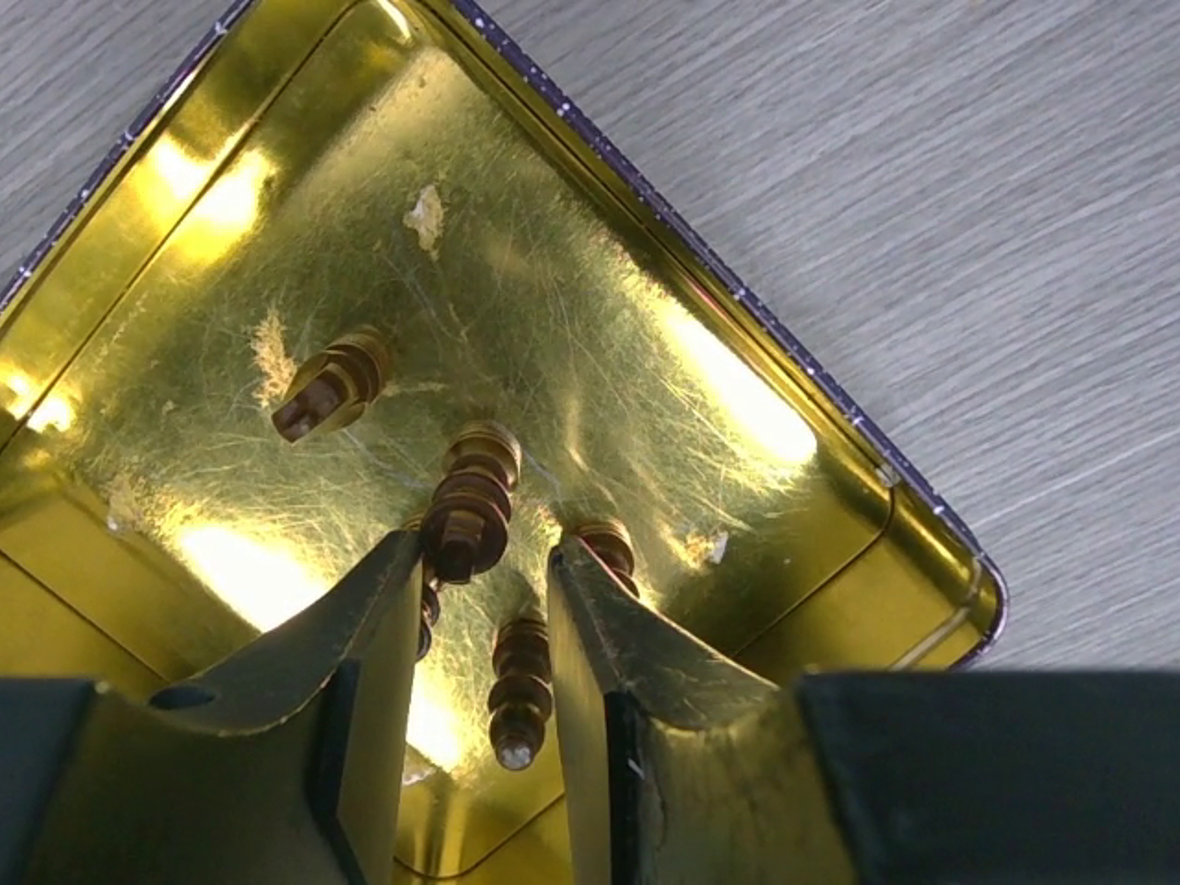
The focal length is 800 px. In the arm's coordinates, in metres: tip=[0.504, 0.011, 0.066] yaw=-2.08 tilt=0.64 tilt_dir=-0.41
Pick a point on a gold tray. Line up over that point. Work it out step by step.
Gold tray: pixel (360, 176)
Where the gripper would land: (479, 548)
Error right in the image ≈ -0.029 m
Error up in the image ≈ 0.070 m
Image right, in the arm's axes = (cos(yaw), sin(yaw)) = (cos(-2.08), sin(-2.08)) = (-0.487, -0.873)
Image up, in the arm's axes = (-sin(yaw), cos(yaw)) = (0.873, -0.487)
Move = error right × image right + error up × image up = -0.029 × (-0.487, -0.873) + 0.070 × (0.873, -0.487) = (0.075, -0.009) m
New position = tip + move = (0.504, 0.011) + (0.075, -0.009) = (0.579, 0.002) m
Length of the move = √(0.075² + (-0.009)²) = 0.076 m
Already lined up (within 0.02 m)? 0.076 ≥ 0.02, so no
